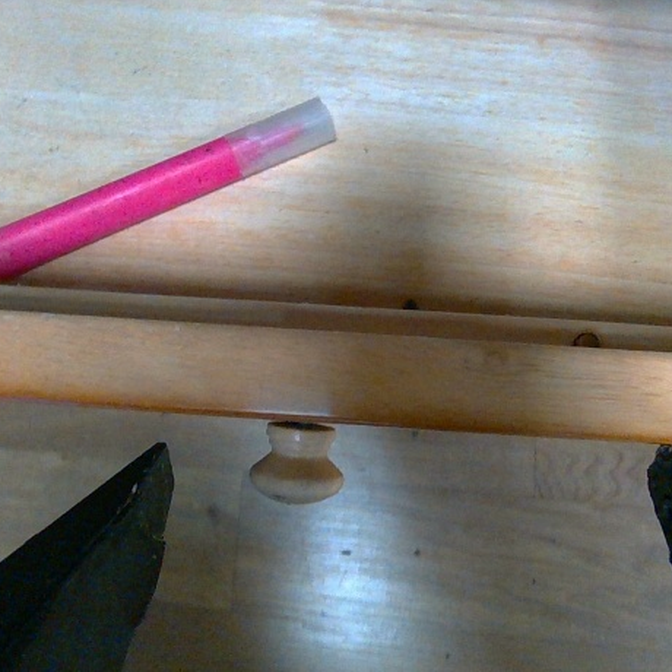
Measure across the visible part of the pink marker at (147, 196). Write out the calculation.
Physical size ≈ 1.6 cm
Opposite edges: (137, 172), (155, 216)
Apparent size = √((155 − 137)² + (216 − 172)²) = 48 px
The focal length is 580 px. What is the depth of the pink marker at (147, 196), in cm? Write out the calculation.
Depth = focal length × physical size / apparent size = 580 × 1.6 / 48 = 19.3 cm
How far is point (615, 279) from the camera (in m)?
0.20
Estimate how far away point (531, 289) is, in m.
0.20
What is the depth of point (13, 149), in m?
0.21
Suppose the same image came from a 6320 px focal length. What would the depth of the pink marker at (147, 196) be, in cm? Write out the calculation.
Depth = focal length × physical size / apparent size = 6320 × 1.6 / 48 = 210.7 cm
